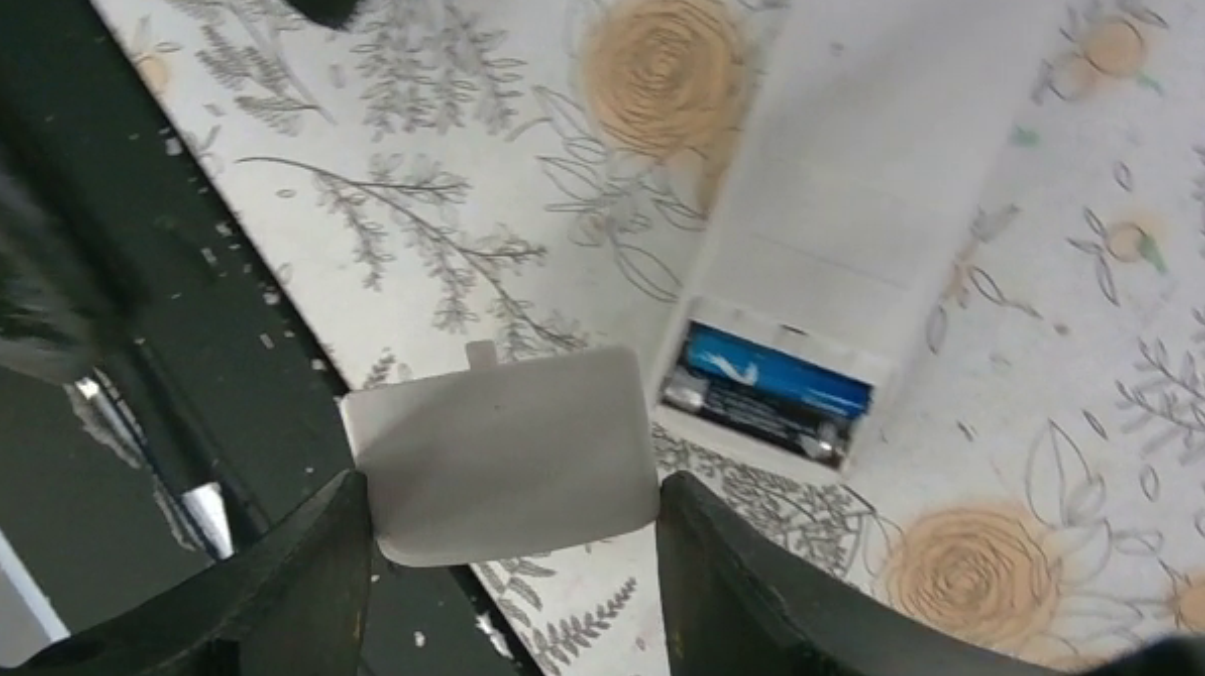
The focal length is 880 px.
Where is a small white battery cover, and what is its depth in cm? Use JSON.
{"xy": [501, 448], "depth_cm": 14.3}
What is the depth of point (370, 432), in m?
0.143
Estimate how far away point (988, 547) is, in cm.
21.4
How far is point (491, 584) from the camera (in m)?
0.242
